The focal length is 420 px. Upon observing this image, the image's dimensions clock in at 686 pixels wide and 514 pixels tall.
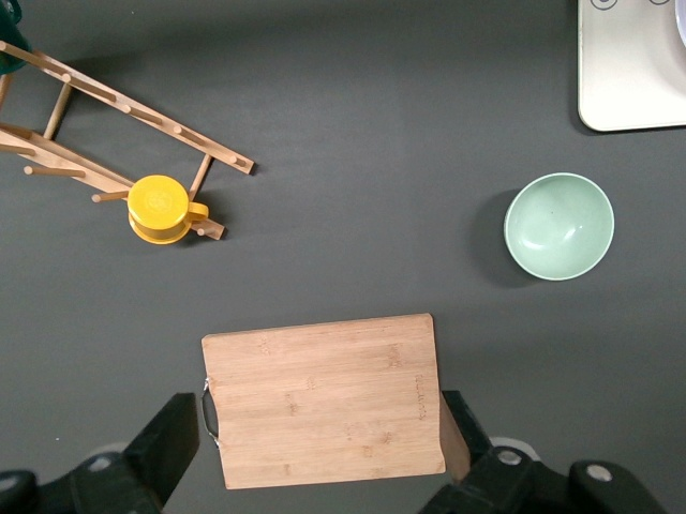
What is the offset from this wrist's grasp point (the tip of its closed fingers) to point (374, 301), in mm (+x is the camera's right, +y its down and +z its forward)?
(51, -5, 430)

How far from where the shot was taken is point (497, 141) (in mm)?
563

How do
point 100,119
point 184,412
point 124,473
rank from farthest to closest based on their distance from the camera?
point 100,119, point 184,412, point 124,473

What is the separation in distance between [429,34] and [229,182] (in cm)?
33.7

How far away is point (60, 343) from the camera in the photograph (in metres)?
0.621

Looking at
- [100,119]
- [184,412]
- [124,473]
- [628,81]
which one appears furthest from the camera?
[100,119]

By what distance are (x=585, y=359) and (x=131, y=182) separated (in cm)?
69.1

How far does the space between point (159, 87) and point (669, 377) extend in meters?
0.828

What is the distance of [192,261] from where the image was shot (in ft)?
1.966

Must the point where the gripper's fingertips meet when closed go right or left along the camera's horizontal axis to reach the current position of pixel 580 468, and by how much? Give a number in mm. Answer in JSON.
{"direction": "right", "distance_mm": 67}

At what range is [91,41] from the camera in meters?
0.569

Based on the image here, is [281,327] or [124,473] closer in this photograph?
[124,473]

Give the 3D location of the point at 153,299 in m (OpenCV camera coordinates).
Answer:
(-0.283, 0.056, 0.608)

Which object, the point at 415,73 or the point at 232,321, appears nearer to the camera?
the point at 415,73

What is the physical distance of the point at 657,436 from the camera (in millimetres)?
597

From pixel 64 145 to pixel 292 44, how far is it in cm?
35.3

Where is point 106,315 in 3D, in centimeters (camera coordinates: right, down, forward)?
(-35.6, 8.0, 61.3)

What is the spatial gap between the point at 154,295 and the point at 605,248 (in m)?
0.618

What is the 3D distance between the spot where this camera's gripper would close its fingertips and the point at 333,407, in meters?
0.462

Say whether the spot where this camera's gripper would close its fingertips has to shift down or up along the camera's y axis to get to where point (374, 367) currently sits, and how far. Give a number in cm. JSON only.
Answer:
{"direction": "down", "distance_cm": 8.9}

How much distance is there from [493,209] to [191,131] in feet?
1.381

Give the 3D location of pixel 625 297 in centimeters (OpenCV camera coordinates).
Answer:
(39.1, 5.0, 57.8)

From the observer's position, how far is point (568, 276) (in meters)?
0.533

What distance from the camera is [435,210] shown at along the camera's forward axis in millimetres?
577

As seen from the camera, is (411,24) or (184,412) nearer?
(184,412)

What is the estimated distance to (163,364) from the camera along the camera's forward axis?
61.8 centimetres

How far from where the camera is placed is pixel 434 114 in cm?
56.3
